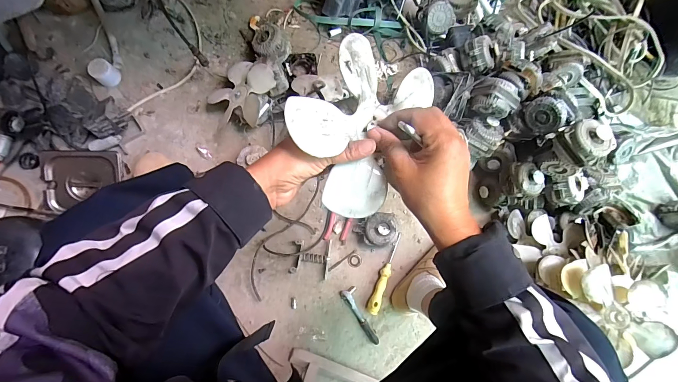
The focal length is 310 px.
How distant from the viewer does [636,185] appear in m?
0.841

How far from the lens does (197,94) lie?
2.591 feet

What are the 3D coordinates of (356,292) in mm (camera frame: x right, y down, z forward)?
(44, 251, 771)

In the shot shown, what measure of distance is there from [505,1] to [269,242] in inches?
36.72

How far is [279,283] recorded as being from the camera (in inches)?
29.46

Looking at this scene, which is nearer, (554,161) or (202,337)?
(202,337)

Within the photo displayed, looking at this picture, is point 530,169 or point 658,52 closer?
point 530,169

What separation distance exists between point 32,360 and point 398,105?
14.03 inches

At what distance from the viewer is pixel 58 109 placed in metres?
0.715

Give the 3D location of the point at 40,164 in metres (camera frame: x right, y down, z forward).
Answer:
(-0.664, -0.059, 0.694)

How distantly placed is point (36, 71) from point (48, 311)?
810mm

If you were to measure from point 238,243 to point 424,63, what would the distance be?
749mm

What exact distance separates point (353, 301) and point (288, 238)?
0.215m

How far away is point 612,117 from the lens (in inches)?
34.69

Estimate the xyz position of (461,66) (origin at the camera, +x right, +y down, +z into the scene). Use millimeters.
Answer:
(297, -300, 757)

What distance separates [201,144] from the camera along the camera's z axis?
776mm

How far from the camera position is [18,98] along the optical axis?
727 millimetres

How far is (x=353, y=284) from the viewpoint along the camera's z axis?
772mm

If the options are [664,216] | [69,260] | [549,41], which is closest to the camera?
[69,260]

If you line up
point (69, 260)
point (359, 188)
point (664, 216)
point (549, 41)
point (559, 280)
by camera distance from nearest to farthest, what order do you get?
point (69, 260) < point (359, 188) < point (559, 280) < point (549, 41) < point (664, 216)

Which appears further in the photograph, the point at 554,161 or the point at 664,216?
the point at 664,216

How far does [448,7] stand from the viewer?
0.783 meters

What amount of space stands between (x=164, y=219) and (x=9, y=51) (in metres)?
0.842
